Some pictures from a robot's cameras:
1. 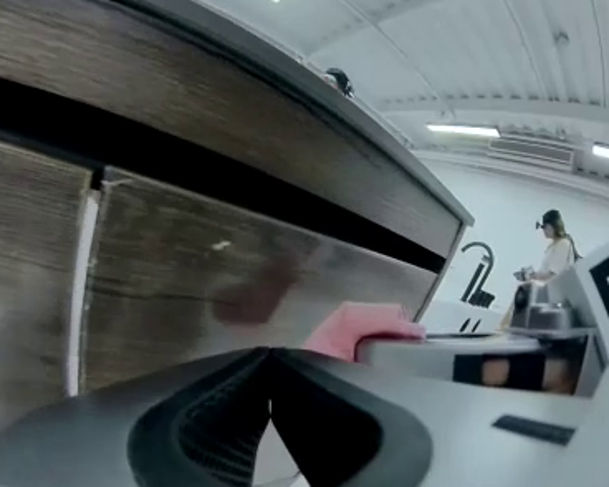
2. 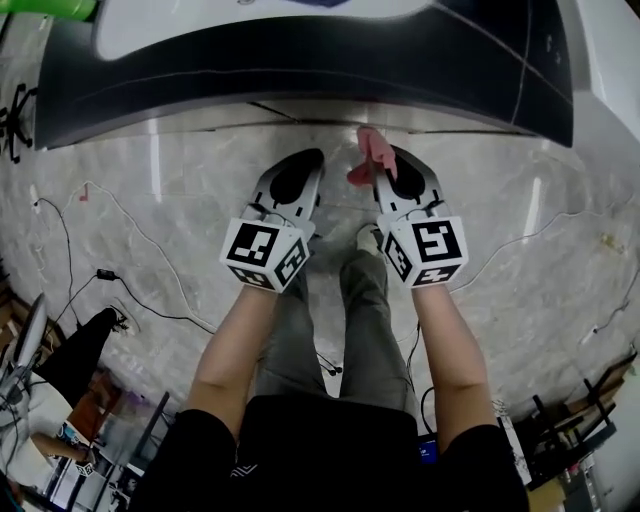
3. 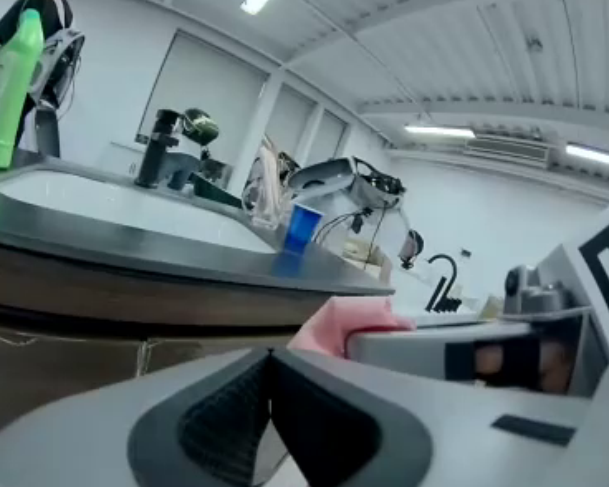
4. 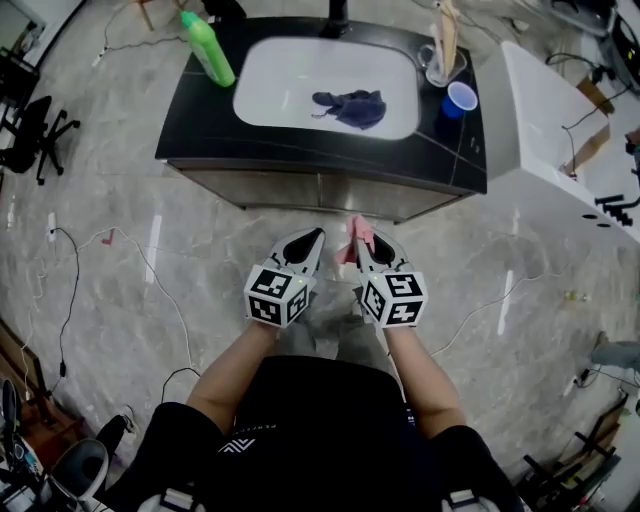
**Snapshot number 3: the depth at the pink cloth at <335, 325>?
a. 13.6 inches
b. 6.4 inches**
b. 6.4 inches

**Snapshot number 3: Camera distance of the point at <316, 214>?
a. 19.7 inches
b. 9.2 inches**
a. 19.7 inches

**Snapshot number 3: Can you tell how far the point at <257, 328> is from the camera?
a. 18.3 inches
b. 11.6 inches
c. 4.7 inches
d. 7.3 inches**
b. 11.6 inches

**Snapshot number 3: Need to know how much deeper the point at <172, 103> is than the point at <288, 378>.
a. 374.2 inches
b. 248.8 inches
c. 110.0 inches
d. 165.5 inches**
c. 110.0 inches

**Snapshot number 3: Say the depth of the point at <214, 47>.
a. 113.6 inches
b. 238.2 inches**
a. 113.6 inches

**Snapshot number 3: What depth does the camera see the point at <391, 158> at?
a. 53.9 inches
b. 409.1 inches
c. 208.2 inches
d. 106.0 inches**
c. 208.2 inches

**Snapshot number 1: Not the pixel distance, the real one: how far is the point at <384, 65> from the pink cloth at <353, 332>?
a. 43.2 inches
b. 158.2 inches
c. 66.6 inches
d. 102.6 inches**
b. 158.2 inches

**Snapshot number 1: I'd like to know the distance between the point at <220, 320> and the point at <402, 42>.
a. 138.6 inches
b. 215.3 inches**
a. 138.6 inches

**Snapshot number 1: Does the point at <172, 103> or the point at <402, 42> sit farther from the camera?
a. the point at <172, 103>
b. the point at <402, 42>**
b. the point at <402, 42>

